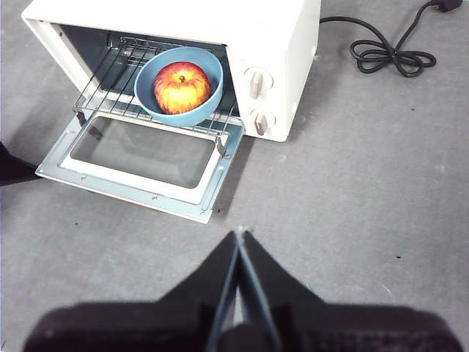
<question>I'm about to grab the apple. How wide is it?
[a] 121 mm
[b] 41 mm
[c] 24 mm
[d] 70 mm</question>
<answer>[d] 70 mm</answer>
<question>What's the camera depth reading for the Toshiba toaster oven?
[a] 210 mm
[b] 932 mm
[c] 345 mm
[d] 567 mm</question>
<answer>[d] 567 mm</answer>
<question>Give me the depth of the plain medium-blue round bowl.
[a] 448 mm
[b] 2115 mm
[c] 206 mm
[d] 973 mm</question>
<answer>[a] 448 mm</answer>
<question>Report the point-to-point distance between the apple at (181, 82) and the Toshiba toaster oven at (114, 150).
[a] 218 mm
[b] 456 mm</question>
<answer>[a] 218 mm</answer>
